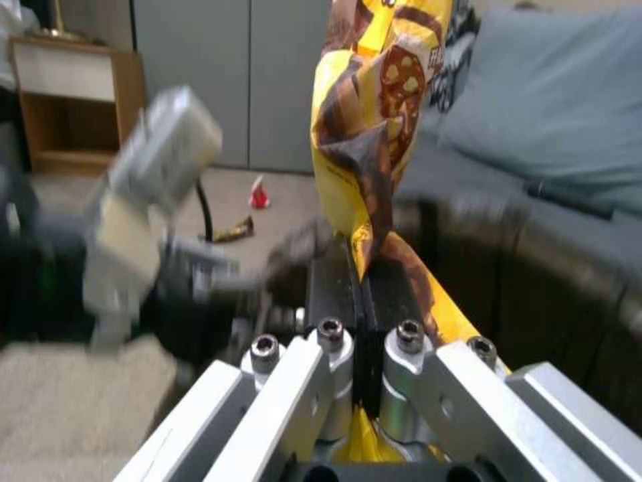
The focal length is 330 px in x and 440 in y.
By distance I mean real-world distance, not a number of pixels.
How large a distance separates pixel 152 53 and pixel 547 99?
1737 millimetres

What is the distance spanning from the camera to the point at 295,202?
154.0cm

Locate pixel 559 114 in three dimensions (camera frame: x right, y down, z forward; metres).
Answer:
(0.644, -0.254, 0.875)

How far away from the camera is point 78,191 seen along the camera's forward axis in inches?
54.08

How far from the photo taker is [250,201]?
1447mm

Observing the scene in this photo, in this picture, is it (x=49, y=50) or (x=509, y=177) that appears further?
(x=49, y=50)

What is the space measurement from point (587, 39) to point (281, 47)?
1307 millimetres

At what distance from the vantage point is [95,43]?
1.50 m

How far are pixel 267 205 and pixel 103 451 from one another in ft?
3.34

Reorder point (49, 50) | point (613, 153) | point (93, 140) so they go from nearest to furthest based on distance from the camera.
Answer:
point (613, 153) < point (49, 50) < point (93, 140)

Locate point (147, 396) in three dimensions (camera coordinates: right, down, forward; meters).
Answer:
(-0.318, 0.214, 0.593)

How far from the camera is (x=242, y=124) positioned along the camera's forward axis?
5.997ft

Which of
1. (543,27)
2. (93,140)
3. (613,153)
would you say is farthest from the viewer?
(93,140)

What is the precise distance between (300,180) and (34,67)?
1.22 meters

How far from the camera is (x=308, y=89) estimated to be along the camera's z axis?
1.78m

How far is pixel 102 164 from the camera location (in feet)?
5.00

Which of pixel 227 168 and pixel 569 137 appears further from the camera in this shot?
pixel 227 168

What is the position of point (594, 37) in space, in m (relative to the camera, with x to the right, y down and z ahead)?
(0.731, -0.407, 0.865)

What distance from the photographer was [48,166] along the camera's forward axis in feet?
4.91

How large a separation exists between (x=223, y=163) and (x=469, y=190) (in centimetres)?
146.9

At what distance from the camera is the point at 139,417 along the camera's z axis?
1.835 ft

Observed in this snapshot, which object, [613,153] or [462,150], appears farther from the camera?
[462,150]

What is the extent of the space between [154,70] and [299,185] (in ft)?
2.88
